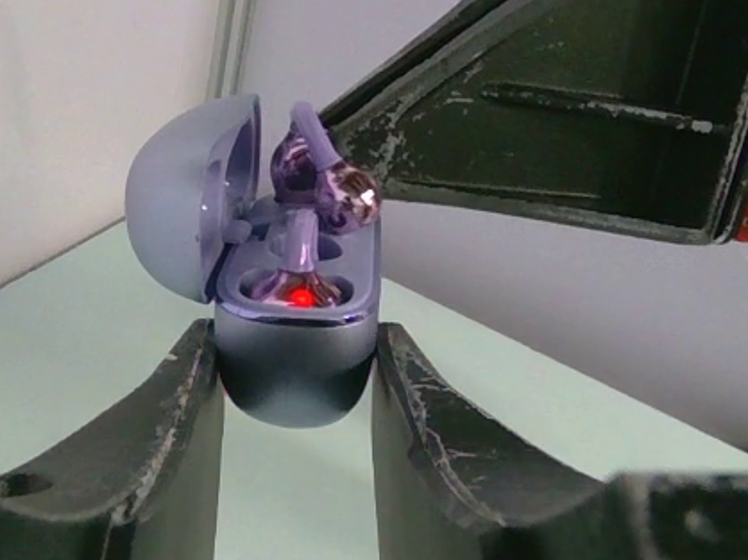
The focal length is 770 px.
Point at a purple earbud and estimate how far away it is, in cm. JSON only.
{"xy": [348, 190], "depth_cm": 13.8}
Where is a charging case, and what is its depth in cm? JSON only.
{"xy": [204, 226], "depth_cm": 11.9}
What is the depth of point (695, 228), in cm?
16.0
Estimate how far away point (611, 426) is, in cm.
73.6
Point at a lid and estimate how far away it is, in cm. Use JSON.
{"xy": [194, 170], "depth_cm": 12.2}
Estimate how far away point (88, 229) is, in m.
0.822
